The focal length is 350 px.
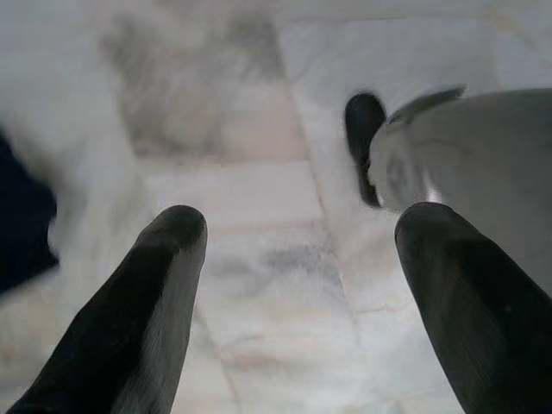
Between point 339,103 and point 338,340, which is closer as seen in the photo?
point 339,103

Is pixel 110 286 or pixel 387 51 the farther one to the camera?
pixel 387 51

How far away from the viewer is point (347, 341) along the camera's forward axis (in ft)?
2.175

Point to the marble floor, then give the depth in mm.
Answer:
(260, 198), 612 mm

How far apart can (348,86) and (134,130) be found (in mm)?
374

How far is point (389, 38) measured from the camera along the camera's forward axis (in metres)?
0.543

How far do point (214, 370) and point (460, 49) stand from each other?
730 millimetres

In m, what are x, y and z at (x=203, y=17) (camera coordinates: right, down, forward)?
(-0.126, -0.309, 0.556)

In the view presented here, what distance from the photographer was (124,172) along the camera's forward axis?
0.628 metres

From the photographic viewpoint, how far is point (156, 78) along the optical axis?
22.99 inches

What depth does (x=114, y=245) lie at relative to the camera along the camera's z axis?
665 mm

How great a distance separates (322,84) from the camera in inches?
22.22

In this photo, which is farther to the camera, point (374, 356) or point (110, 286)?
point (374, 356)

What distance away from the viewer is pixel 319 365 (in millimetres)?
680

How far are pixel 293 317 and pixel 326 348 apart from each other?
9.0cm

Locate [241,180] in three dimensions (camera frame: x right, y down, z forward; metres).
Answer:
(-0.069, -0.048, 0.608)

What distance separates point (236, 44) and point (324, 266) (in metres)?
0.407

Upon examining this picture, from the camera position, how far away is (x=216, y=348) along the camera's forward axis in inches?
27.11
